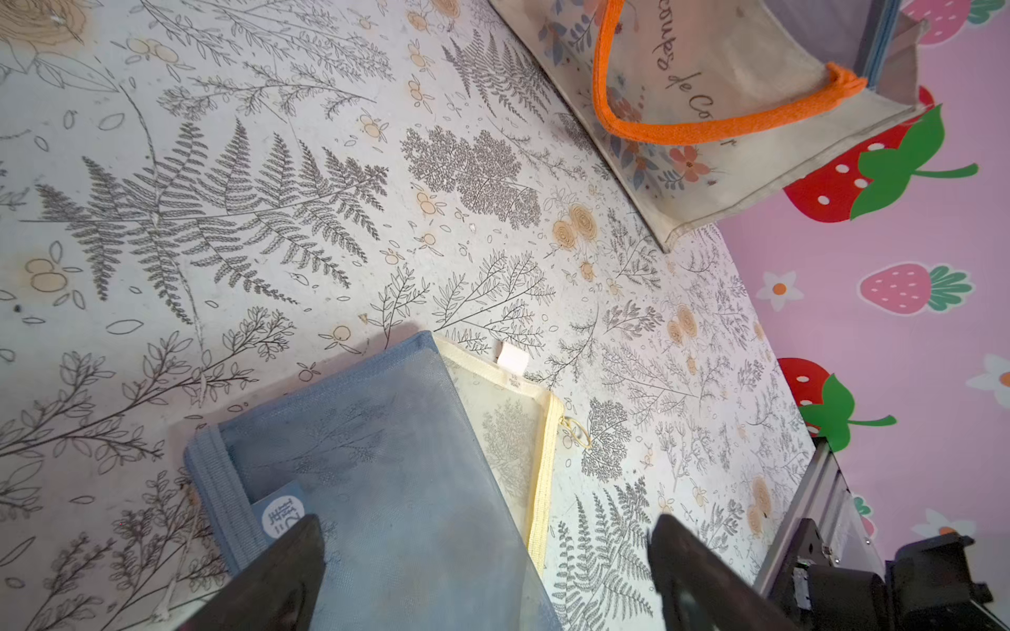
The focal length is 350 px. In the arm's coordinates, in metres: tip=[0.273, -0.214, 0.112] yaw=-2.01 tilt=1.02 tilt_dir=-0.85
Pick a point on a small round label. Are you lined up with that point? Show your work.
Small round label: pixel (282, 514)
Going straight down, the gripper lands at: (381, 516)
Offset right in the image ≈ -0.044 m
Offset up in the image ≈ 0.002 m
Image right, in the arm's axes = (cos(yaw), sin(yaw)) = (cos(-2.01), sin(-2.01)) = (-0.425, -0.905)
Image up, in the arm's axes = (-sin(yaw), cos(yaw)) = (0.905, -0.425)
Move = offset right · image right + offset up · image up = -0.044 · (-0.425, -0.905) + 0.002 · (0.905, -0.425) = (0.021, 0.039) m
Target = tip + move = (0.273, -0.214) + (0.021, 0.039) = (0.294, -0.175) m
Distance to move = √(0.021² + 0.039²) = 0.044 m
Lined up (within 0.02 m)? 0.044 ≥ 0.02, so no
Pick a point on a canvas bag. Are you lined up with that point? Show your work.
Canvas bag: pixel (706, 62)
Going straight down, the gripper lands at: (381, 516)
Offset right in the image ≈ 0.168 m
Offset up in the image ≈ 0.290 m
Image right, in the arm's axes = (cos(yaw), sin(yaw)) = (cos(-2.01), sin(-2.01)) = (-0.425, -0.905)
Image up, in the arm's axes = (-sin(yaw), cos(yaw)) = (0.905, -0.425)
Move = offset right · image right + offset up · image up = 0.168 · (-0.425, -0.905) + 0.290 · (0.905, -0.425) = (0.191, -0.275) m
Target = tip + move = (0.273, -0.214) + (0.191, -0.275) = (0.464, -0.489) m
Distance to move = √(0.191² + (-0.275)²) = 0.335 m
Lined up (within 0.02 m)? 0.335 ≥ 0.02, so no
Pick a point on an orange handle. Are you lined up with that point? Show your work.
Orange handle: pixel (682, 134)
Going straight down, the gripper lands at: (381, 516)
Offset right in the image ≈ 0.191 m
Offset up in the image ≈ 0.272 m
Image right, in the arm's axes = (cos(yaw), sin(yaw)) = (cos(-2.01), sin(-2.01)) = (-0.425, -0.905)
Image up, in the arm's axes = (-sin(yaw), cos(yaw)) = (0.905, -0.425)
Move = offset right · image right + offset up · image up = 0.191 · (-0.425, -0.905) + 0.272 · (0.905, -0.425) = (0.165, -0.288) m
Target = tip + move = (0.273, -0.214) + (0.165, -0.288) = (0.438, -0.502) m
Distance to move = √(0.165² + (-0.288)²) = 0.332 m
Lined up (within 0.02 m)? 0.332 ≥ 0.02, so no
